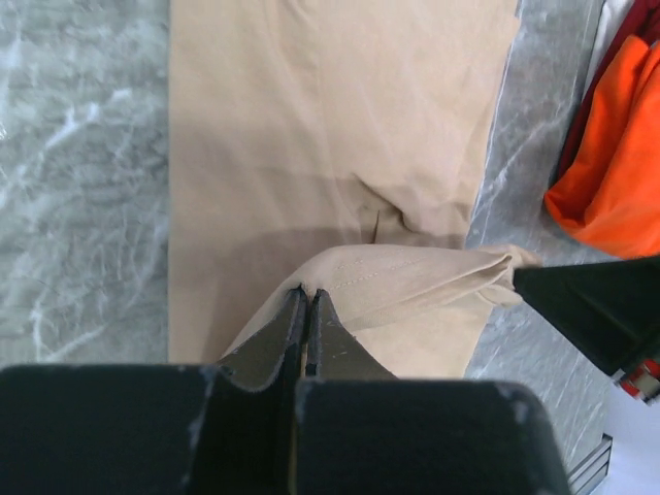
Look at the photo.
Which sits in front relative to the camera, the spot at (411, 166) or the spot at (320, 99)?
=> the spot at (320, 99)
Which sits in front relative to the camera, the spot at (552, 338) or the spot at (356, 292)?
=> the spot at (356, 292)
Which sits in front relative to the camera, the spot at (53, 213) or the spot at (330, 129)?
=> the spot at (53, 213)
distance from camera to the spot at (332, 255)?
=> 8.2 in
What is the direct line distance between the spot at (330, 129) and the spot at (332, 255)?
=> 3.2 in
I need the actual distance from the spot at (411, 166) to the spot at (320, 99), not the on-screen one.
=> 3.4 in
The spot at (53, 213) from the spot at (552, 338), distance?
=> 19.7 in
